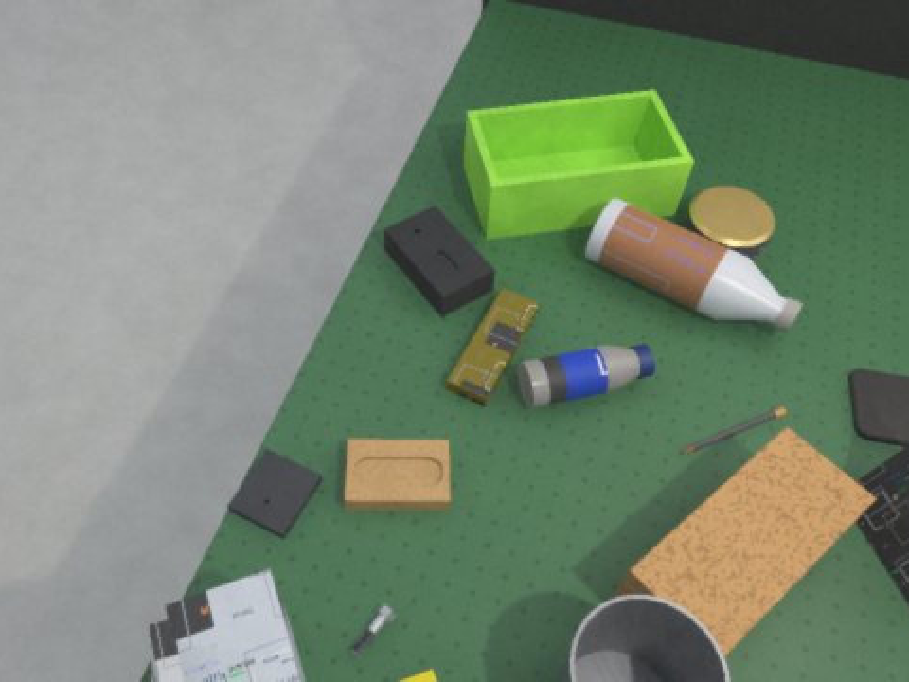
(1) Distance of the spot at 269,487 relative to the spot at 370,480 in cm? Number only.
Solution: 8.4
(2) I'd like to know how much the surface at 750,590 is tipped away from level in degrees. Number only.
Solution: 0
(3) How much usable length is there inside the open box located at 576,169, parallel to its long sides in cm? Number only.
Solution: 19.0
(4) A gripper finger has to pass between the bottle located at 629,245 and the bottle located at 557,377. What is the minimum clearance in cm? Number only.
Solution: 7.0
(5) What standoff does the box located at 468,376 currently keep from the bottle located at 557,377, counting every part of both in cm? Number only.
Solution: 1.3
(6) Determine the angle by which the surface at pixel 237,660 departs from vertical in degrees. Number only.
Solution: 90
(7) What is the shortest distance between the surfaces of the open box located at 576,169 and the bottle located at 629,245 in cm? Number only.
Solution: 1.1
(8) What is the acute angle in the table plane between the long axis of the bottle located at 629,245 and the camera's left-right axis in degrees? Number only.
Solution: 33
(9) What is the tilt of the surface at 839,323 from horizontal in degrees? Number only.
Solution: 0
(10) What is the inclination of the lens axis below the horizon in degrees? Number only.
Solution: 54
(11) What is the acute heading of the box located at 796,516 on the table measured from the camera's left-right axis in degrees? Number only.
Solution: 41
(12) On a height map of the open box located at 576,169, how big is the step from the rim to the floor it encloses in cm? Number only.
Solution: 6.7
